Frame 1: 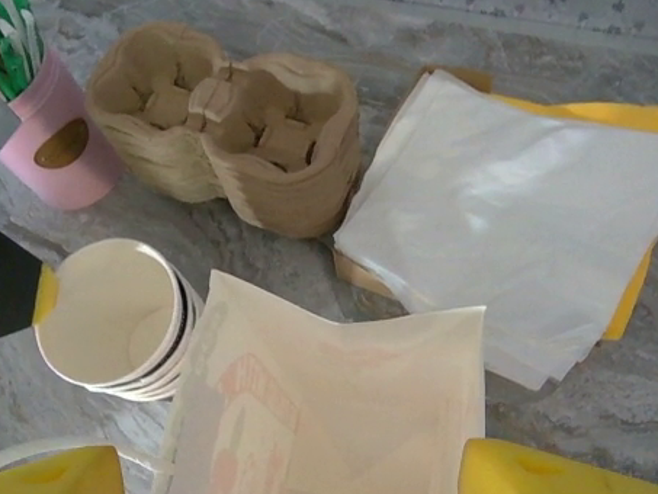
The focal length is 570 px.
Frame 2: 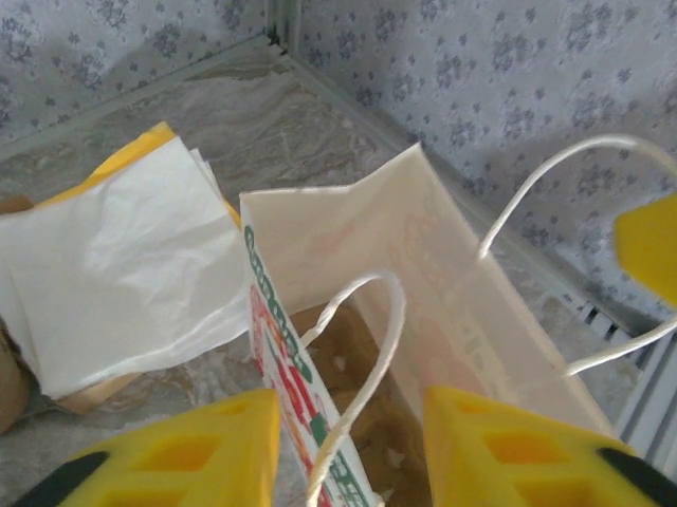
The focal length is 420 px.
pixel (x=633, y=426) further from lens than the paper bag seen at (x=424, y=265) Yes
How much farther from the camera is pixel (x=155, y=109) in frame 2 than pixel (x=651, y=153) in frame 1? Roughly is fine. 118 mm
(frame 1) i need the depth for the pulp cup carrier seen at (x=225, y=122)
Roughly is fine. 429 mm
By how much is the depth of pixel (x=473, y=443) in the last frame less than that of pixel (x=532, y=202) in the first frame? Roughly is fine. 395 mm
